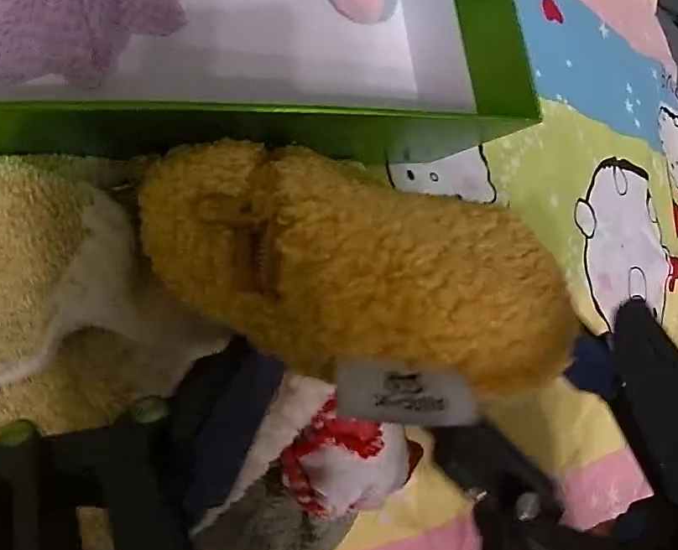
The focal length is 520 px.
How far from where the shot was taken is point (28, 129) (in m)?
0.105

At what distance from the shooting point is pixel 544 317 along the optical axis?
91 mm

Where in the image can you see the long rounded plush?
[367, 270]

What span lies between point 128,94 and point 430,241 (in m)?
0.133

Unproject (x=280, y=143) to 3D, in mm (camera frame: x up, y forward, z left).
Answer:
(41, 162, 20)

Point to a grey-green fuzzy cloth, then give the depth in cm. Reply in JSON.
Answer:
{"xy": [274, 534], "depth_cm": 15.1}

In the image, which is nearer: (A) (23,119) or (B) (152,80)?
(A) (23,119)

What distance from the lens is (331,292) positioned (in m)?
0.100

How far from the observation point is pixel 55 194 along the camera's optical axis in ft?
0.373

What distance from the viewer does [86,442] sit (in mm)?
82

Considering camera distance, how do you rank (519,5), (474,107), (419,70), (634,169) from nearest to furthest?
(474,107)
(419,70)
(519,5)
(634,169)

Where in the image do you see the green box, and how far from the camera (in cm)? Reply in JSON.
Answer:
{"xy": [165, 132], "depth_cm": 12.9}

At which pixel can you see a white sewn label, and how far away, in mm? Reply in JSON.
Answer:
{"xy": [404, 391], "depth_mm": 94}

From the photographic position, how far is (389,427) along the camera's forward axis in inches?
5.93

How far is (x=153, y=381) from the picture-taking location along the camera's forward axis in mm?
121

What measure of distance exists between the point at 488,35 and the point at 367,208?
153 millimetres

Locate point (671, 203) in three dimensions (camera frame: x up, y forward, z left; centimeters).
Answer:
(6.0, 42.0, -31.9)

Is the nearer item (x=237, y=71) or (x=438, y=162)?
(x=237, y=71)

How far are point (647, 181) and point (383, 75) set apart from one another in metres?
0.284

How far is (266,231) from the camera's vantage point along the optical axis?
0.102 meters

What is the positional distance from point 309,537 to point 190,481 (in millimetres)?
96
